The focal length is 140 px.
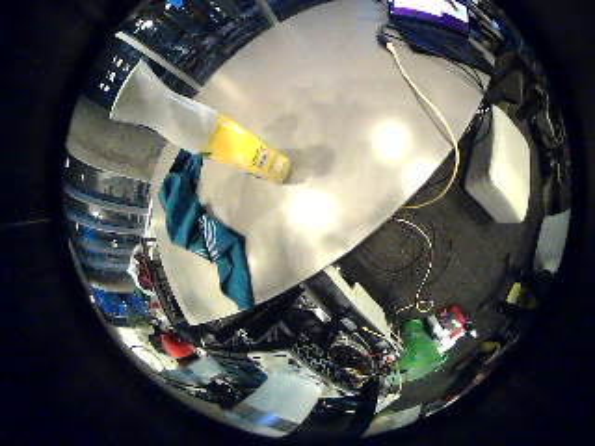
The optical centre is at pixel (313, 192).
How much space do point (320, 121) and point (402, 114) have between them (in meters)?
0.149

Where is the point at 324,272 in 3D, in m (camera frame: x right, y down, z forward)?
(0.033, 0.349, 0.514)

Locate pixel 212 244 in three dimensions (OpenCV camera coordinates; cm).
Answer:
(-21.3, 12.0, 23.5)

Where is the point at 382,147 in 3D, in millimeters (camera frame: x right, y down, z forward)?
(104, -61, 206)

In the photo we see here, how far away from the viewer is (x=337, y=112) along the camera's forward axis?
0.797ft

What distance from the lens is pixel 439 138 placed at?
0.580 feet

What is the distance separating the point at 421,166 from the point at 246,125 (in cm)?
38.4

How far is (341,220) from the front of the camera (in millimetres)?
205

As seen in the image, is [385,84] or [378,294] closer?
[385,84]

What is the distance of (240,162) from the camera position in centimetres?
14.5

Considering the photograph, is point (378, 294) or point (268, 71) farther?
point (378, 294)

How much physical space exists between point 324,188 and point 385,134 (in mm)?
134

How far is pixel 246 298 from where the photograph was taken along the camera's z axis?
0.212 meters

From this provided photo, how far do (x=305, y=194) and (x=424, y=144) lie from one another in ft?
0.697

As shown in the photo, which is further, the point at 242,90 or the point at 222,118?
the point at 242,90

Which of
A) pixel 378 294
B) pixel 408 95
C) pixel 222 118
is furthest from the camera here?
pixel 378 294

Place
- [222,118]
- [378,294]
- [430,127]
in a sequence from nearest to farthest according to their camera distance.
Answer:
1. [222,118]
2. [430,127]
3. [378,294]

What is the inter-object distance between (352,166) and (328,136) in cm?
7.0

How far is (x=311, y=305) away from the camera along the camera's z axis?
48.0 cm

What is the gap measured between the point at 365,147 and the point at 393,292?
0.964m

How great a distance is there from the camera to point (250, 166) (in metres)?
0.155

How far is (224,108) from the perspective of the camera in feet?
1.256

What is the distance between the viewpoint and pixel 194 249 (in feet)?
0.761
